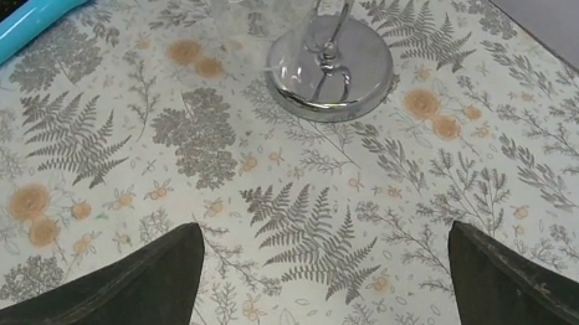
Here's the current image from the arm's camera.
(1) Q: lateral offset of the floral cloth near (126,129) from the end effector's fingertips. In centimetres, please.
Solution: 22.3 centimetres left.
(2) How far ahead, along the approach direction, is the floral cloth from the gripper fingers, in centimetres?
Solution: 29.6 centimetres.
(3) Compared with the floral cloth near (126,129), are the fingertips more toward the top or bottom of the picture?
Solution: Bottom.
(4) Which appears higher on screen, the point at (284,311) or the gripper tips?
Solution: The gripper tips.
